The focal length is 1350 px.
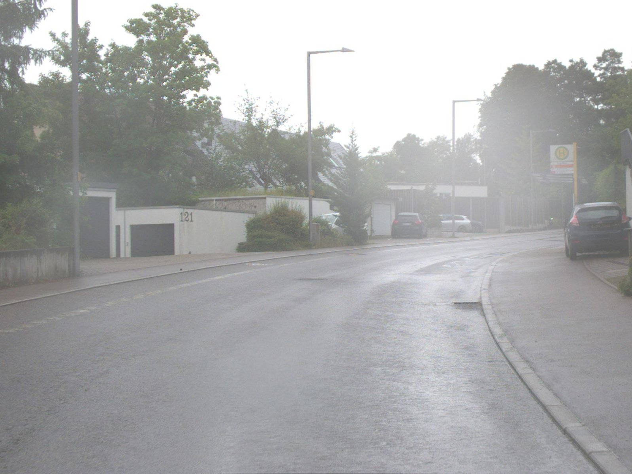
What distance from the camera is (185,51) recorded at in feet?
209

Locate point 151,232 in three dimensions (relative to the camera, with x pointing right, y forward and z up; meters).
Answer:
(-7.20, 59.28, 0.21)

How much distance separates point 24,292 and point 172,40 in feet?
138

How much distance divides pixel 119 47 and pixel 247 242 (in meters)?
12.2

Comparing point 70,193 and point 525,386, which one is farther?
point 70,193

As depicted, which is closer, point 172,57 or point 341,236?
point 341,236

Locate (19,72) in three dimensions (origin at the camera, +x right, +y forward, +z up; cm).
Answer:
(-689, 3152, 379)

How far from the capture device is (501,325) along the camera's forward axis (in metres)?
18.7

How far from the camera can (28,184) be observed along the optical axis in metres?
31.1

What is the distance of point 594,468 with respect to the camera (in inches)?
333

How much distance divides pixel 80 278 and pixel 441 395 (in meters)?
18.7

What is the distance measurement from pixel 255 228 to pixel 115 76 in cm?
1002

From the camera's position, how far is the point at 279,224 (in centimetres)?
5488

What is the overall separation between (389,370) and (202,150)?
52149mm

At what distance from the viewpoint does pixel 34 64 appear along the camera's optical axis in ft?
107

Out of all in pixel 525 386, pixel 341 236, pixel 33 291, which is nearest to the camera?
pixel 525 386

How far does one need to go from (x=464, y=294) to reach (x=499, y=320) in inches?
270

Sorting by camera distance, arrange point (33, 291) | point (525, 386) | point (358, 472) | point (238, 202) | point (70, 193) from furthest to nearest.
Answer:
point (238, 202) > point (70, 193) > point (33, 291) > point (525, 386) > point (358, 472)

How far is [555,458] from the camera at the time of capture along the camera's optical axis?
8.81 meters

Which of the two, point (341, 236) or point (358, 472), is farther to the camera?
point (341, 236)

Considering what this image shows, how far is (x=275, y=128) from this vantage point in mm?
73767

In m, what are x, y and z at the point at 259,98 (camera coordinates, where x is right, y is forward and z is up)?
(-3.07, 74.03, 7.55)

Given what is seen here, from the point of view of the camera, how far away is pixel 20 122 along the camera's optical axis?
102ft
